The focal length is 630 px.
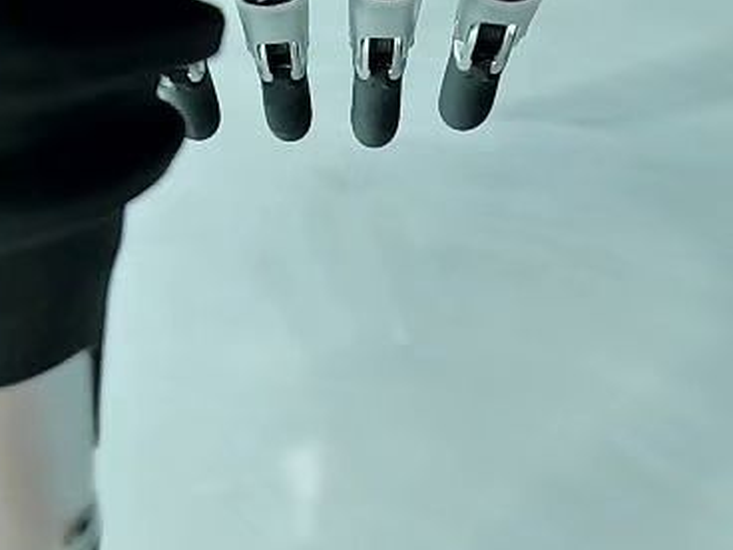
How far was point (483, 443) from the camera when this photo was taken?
195 mm

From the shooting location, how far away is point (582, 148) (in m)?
0.24

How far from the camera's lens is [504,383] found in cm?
20.2

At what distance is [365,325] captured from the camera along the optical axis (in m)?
0.21

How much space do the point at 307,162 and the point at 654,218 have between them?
0.12m

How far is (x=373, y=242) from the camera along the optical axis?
0.22 m

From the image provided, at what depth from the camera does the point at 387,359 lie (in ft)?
0.68

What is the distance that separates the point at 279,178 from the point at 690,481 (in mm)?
165

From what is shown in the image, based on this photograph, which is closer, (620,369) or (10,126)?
(10,126)

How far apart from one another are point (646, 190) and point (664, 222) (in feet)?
0.04

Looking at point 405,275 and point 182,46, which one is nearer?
point 182,46

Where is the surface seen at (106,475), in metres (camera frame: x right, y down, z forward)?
(-0.082, 0.063, 0.193)

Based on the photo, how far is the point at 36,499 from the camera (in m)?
0.08

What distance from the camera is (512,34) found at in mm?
150

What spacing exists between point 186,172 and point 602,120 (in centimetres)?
15.7

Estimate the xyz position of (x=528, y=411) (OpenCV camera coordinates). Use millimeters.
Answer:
(50, 42, 199)

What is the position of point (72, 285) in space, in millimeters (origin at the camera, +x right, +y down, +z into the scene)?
(-32, 1, 66)

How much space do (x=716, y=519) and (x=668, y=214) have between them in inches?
3.90

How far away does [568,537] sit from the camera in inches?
7.21

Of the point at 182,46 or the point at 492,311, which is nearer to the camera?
the point at 182,46

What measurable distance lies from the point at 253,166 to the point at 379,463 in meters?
0.12
